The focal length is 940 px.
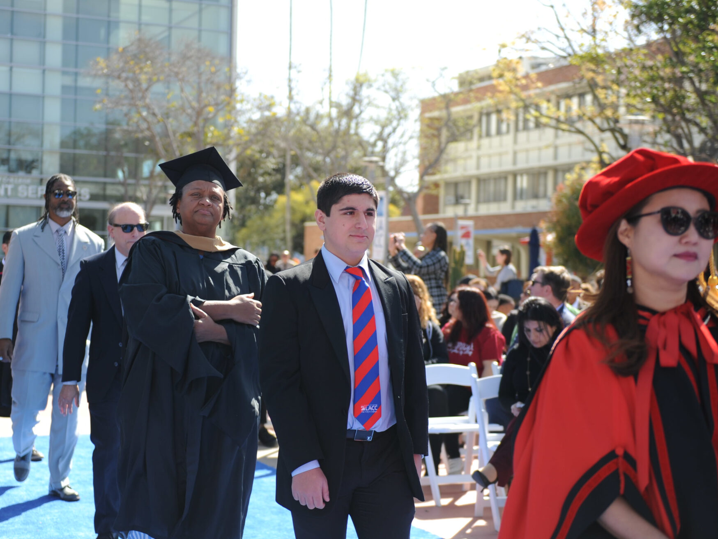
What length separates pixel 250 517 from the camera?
22.7 ft

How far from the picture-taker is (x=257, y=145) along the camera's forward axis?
38635 mm

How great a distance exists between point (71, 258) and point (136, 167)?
3270cm

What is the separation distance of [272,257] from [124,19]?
20625mm

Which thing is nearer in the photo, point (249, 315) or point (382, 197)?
point (249, 315)

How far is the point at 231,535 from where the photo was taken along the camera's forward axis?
13.5 feet

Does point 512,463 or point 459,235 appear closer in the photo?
point 512,463

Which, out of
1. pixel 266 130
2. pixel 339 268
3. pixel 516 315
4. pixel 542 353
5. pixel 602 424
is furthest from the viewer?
pixel 266 130

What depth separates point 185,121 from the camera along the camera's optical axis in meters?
36.3

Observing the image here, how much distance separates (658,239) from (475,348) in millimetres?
6396

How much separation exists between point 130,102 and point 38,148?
4733 mm

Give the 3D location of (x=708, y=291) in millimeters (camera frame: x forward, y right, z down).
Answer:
(2540, 916, 57)

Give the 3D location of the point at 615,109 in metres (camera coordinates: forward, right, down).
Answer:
(27.22, 7.26, -4.53)

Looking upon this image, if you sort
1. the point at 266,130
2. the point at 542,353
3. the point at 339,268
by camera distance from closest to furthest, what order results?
the point at 339,268 → the point at 542,353 → the point at 266,130

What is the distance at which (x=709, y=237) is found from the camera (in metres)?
2.40

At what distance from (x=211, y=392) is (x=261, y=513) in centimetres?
309

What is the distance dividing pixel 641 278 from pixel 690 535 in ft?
2.07

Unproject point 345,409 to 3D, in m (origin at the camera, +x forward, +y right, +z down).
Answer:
(3.54, -0.05, 0.53)

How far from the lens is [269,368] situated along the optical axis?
3574 millimetres

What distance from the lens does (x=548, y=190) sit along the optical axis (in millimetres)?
52872

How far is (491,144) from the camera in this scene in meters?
56.8

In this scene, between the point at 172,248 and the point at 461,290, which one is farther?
the point at 461,290

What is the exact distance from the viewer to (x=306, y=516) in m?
3.56
